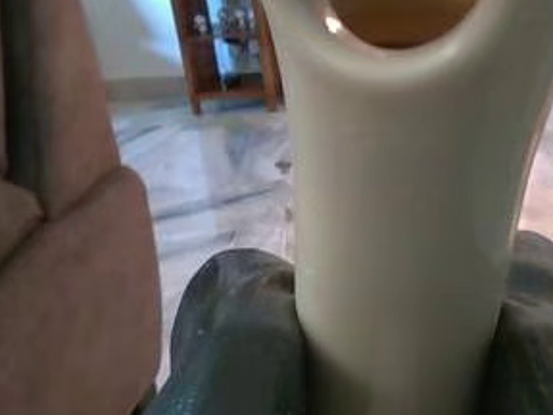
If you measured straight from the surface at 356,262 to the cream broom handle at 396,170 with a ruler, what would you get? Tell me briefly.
roughly 0.01 m
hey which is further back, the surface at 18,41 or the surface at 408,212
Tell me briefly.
The surface at 18,41.
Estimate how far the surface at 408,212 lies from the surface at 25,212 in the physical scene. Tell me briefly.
Around 0.96 m.
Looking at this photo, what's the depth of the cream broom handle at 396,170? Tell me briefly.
About 0.06 m.
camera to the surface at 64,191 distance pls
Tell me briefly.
Close to 1.03 m.
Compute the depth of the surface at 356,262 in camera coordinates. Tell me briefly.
The camera is 0.07 m from the surface at 356,262.
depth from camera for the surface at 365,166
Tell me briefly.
Close to 0.07 m.
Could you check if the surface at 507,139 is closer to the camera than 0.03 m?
No.
